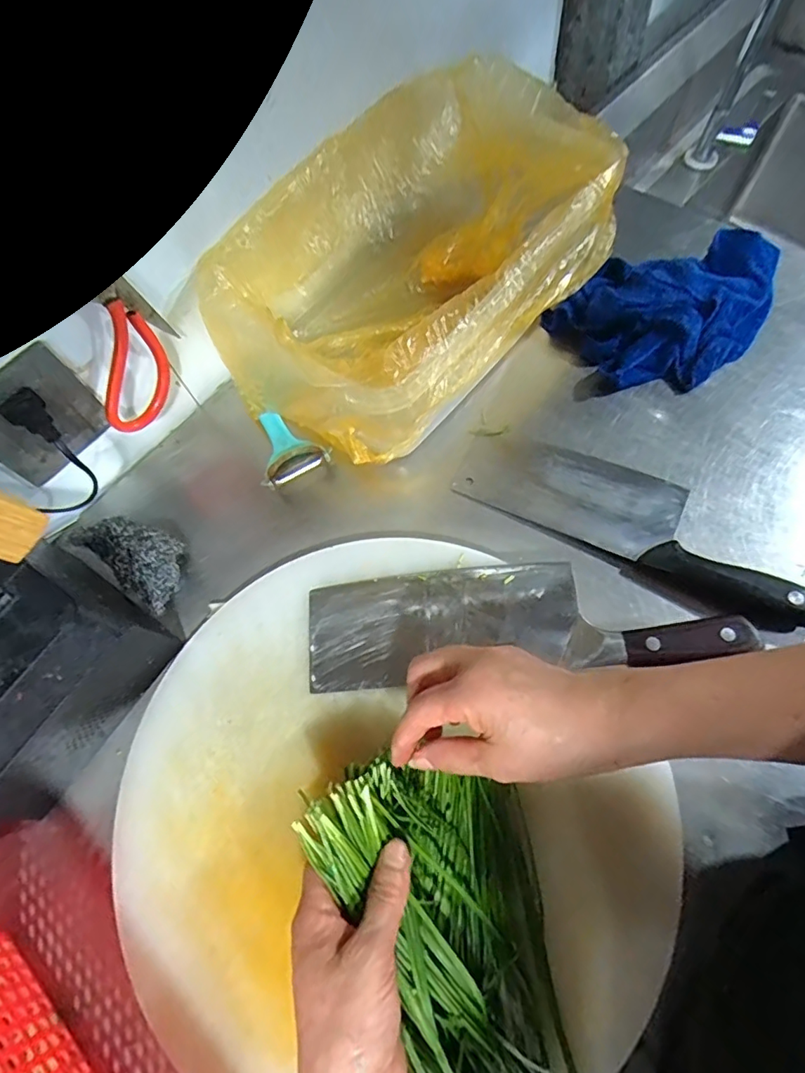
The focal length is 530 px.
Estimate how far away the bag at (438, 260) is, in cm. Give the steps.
Endpoints: (250, 412), (567, 102)
Real span ≈ 40.4 cm
Apparent span = √((567 - 250)² + (412 - 102)²) = 443 px
Distance = focal length × real span / apparent span = 530 × 40.4 / 443 = 48.3 cm
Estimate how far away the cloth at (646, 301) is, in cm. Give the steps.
Endpoints: (542, 315), (768, 313)
Real span ≈ 20.8 cm
Apparent span = √((768 - 542)² + (315 - 313)²) = 226 px
Distance = focal length × real span / apparent span = 530 × 20.8 / 226 = 48.8 cm
